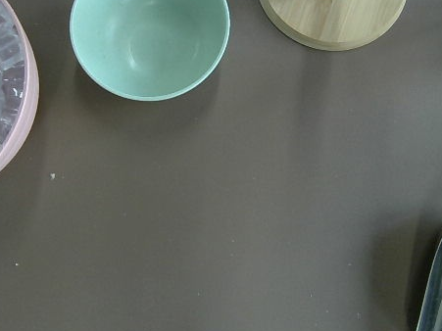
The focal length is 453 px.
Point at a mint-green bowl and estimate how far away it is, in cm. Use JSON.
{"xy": [150, 22], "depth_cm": 42.8}
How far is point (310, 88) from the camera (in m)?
0.43
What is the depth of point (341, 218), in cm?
41.2
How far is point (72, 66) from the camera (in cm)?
43.4
